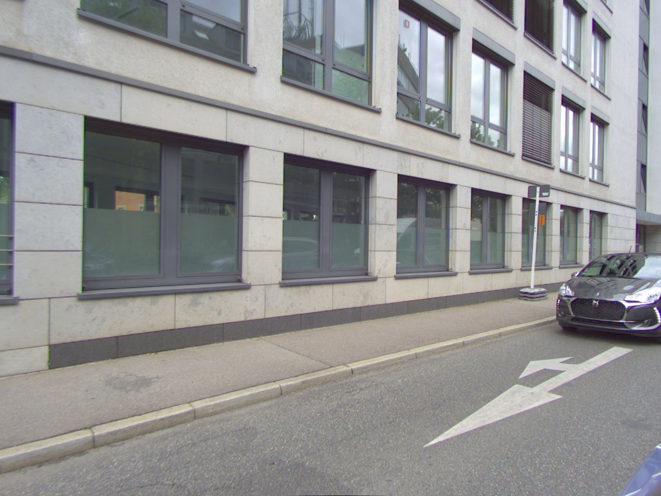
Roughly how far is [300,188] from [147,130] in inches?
235

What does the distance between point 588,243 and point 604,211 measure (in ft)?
8.72

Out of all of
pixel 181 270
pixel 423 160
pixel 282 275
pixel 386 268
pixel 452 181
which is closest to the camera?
pixel 181 270

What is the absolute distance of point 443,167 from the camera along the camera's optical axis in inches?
358

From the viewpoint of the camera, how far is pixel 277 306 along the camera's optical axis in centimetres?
641

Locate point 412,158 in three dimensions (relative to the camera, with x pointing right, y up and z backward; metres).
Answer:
(1.69, 1.79, -8.43)

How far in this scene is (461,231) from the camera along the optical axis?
9579 millimetres

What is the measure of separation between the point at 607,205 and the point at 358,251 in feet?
43.7

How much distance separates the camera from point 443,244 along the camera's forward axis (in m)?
9.75

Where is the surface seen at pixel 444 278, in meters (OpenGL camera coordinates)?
(2.58, -0.67, -9.19)

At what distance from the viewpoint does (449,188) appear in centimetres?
964

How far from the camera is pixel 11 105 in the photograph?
450 cm

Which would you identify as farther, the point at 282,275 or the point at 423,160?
the point at 423,160

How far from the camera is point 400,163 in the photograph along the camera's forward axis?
26.9 feet

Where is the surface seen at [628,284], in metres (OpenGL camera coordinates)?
(4.90, -0.58, -6.65)

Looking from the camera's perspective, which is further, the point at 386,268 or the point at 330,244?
the point at 386,268

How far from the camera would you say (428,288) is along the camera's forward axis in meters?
8.85

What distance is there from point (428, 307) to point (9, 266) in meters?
7.12

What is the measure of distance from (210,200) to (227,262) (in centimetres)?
90

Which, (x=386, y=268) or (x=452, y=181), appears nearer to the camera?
(x=386, y=268)

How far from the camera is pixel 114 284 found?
203 inches

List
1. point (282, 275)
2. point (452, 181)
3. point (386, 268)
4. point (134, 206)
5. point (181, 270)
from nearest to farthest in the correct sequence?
point (134, 206), point (181, 270), point (282, 275), point (386, 268), point (452, 181)

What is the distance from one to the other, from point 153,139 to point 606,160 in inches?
695
